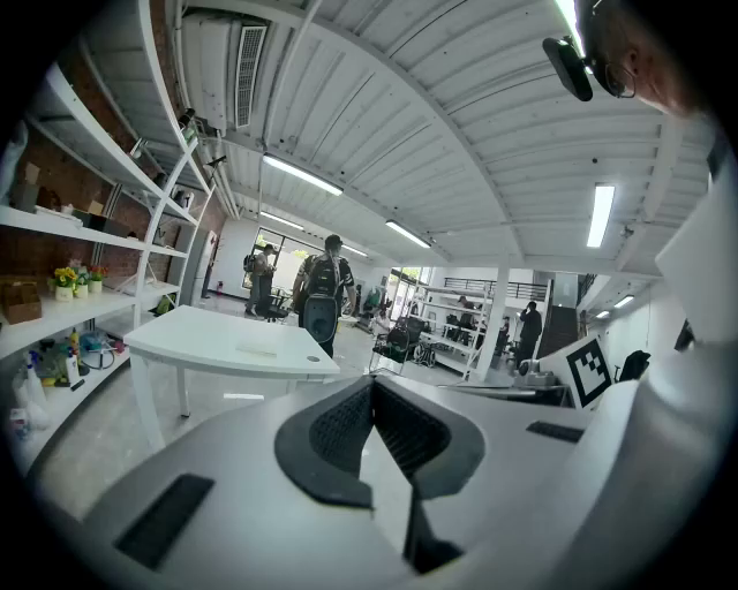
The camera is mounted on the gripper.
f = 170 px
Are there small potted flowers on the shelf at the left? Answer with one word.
Yes
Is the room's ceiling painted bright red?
No, the ceiling is white.
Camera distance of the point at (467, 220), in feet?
9.3 ft
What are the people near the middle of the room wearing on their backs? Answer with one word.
Backpacks
